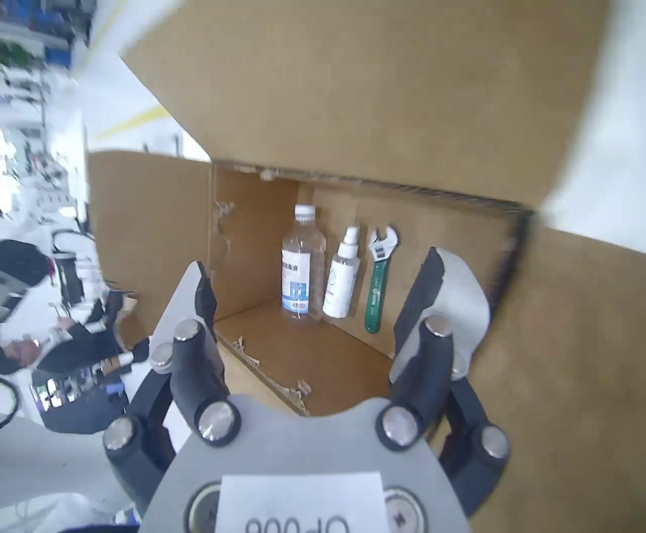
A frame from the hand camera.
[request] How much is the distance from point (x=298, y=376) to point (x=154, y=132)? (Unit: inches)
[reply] Roughly 103.4 in.
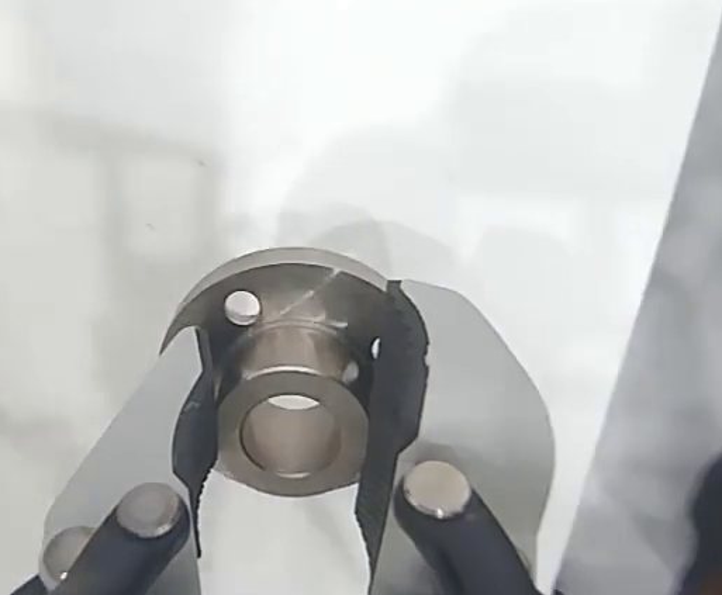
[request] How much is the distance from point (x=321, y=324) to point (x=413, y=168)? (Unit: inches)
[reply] Roughly 2.0 in.
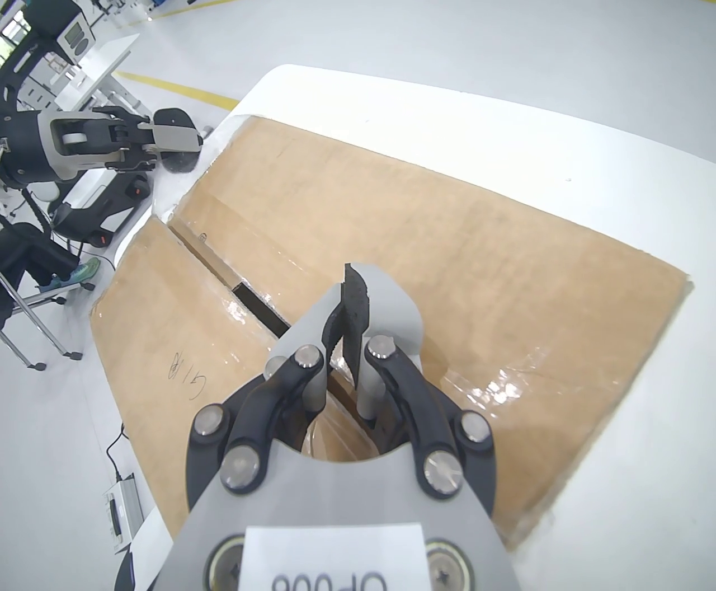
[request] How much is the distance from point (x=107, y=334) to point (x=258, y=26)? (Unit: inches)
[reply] Roughly 122.5 in.
